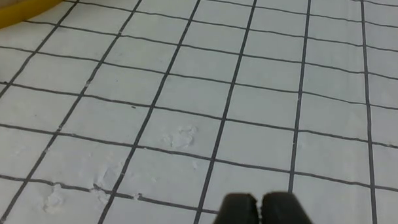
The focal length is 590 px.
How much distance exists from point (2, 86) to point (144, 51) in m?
0.10

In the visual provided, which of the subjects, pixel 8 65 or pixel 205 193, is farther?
pixel 8 65

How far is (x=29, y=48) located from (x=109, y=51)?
57mm

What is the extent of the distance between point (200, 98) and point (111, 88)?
0.197 ft

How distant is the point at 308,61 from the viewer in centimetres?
43.8

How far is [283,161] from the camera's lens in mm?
350

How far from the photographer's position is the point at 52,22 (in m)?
0.47

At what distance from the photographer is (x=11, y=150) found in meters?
0.35

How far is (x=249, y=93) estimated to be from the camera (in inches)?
15.87

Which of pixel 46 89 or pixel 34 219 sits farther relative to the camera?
pixel 46 89

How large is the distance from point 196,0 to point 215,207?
0.24m

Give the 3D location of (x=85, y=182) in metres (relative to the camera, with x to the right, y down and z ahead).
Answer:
(-0.062, 0.038, 0.332)

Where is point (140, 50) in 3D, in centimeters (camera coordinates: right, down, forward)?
(-4.3, -4.5, 44.2)

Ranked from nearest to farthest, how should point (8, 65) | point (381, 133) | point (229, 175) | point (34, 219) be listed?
point (34, 219), point (229, 175), point (381, 133), point (8, 65)

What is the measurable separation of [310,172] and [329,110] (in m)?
0.06

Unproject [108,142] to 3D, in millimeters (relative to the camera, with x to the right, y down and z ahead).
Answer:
(-53, 18, 359)

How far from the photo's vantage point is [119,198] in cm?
32.4

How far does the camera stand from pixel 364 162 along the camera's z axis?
351 millimetres

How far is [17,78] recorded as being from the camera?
0.41 meters

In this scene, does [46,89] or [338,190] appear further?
[46,89]

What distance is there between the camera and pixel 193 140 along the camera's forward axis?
362 mm

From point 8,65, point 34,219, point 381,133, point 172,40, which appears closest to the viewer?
point 34,219

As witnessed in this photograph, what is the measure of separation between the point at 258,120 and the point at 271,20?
13.6cm
